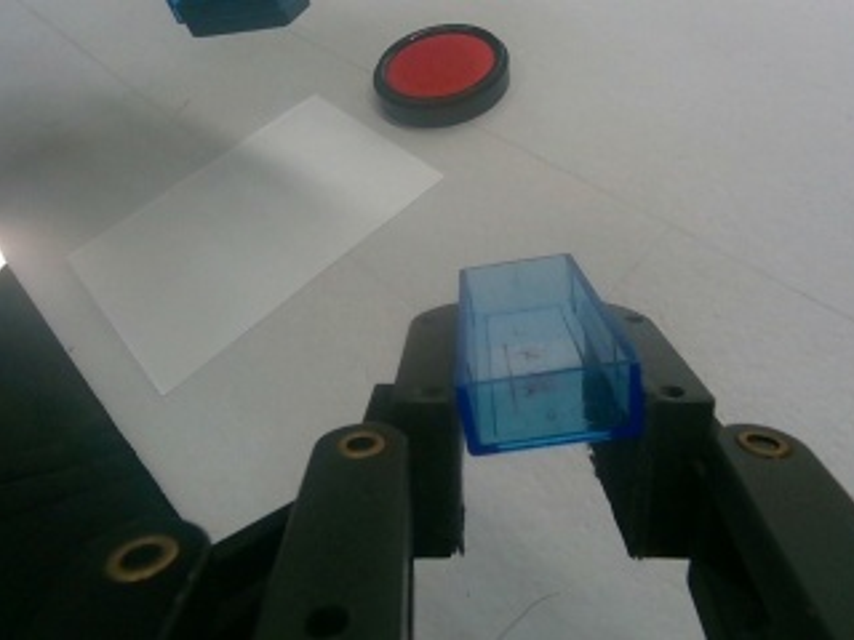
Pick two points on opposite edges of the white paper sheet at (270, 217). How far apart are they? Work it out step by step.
True size ≈ 14.5 cm
Edge pixels: (116, 325), (383, 139)
Size in the image = √((383 - 116)² + (325 - 139)²) = 325 px
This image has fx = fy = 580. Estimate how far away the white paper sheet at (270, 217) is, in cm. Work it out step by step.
Depth = focal length × true size / size in the image = 580 × 14.5 / 325 = 25.9 cm
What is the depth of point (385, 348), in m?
0.22
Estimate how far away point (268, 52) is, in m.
0.34
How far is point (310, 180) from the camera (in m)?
0.28
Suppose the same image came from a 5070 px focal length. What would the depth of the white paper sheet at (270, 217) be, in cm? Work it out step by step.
Depth = focal length × true size / size in the image = 5070 × 14.5 / 325 = 226.2 cm
